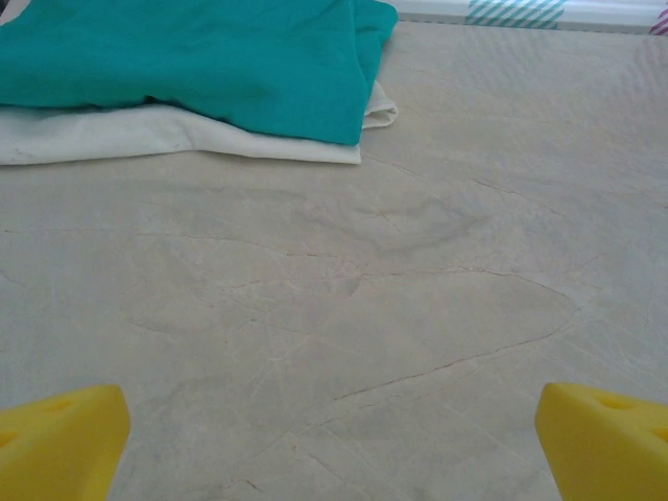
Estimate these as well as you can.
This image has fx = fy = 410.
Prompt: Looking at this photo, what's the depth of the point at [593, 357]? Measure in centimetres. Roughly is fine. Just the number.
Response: 17

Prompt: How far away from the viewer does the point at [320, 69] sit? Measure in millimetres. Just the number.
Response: 241

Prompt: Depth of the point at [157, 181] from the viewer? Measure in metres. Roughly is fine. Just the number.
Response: 0.22

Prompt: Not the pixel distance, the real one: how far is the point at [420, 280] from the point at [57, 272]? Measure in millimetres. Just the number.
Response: 165

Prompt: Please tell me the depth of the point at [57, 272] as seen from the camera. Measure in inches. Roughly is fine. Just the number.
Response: 7

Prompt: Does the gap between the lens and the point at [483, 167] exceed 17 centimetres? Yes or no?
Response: Yes.

